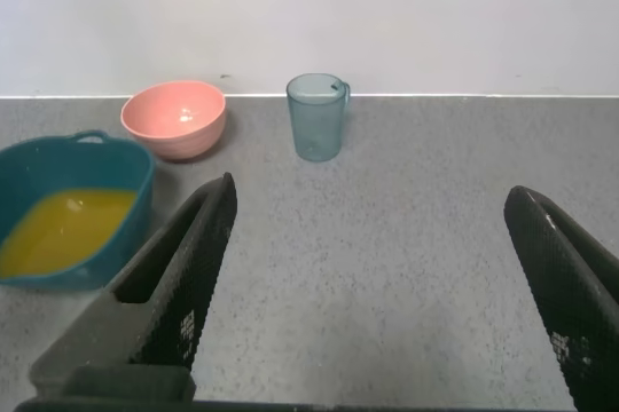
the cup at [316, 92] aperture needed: 0.076 m
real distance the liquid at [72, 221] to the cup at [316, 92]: 0.379 m
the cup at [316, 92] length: 0.128 m
